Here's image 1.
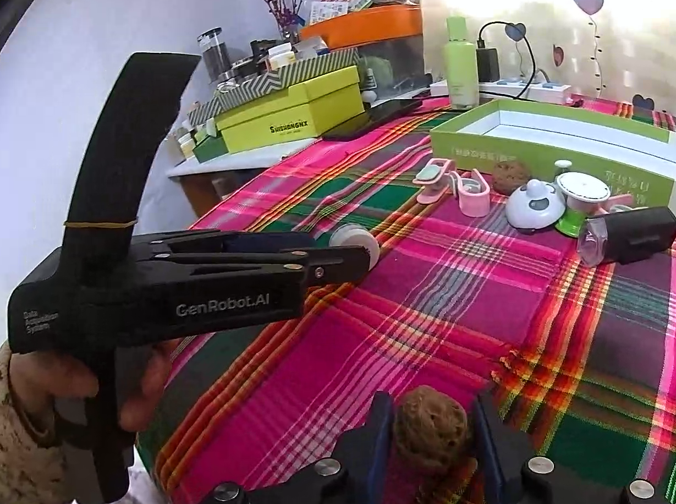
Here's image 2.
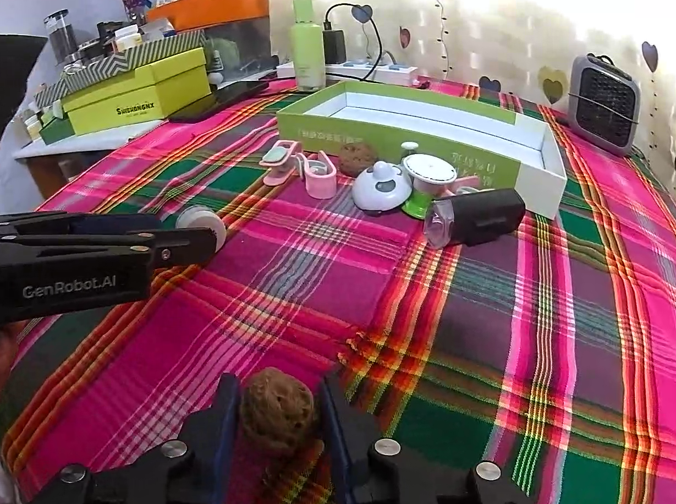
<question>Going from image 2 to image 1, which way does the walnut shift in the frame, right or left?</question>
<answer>Right.</answer>
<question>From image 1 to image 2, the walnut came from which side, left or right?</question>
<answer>Right.</answer>
